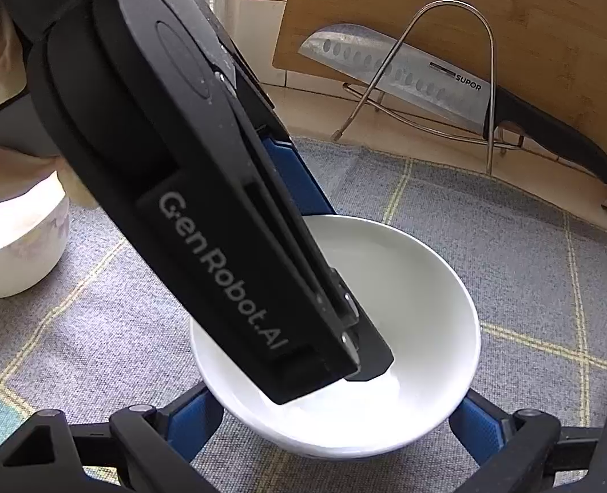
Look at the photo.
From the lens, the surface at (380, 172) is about 13.7 in away.
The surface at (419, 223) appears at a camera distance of 11.8 in.
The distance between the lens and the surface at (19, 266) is 7.9 in.
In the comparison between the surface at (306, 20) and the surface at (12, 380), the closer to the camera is the surface at (12, 380).
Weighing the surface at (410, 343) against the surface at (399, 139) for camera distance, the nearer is the surface at (410, 343).
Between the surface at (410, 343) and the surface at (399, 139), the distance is 11.1 in.
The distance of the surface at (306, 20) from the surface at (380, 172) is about 6.4 in.
